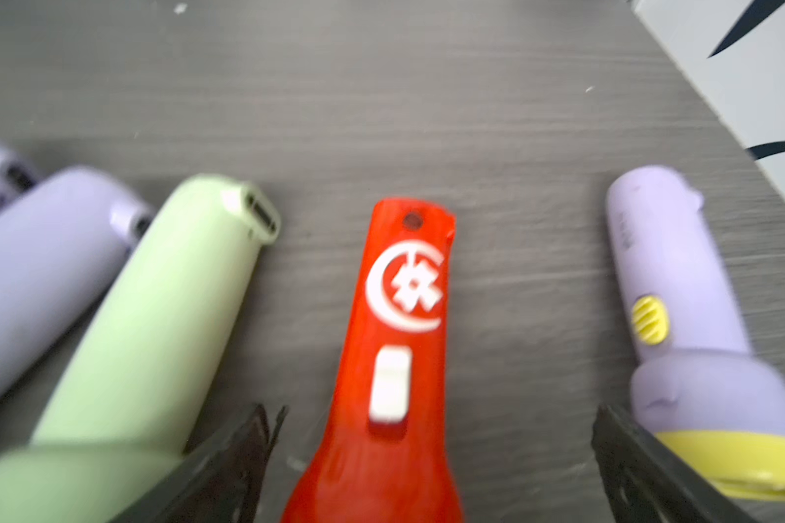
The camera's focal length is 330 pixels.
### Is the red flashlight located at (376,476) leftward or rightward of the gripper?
left

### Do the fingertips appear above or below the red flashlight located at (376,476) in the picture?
above

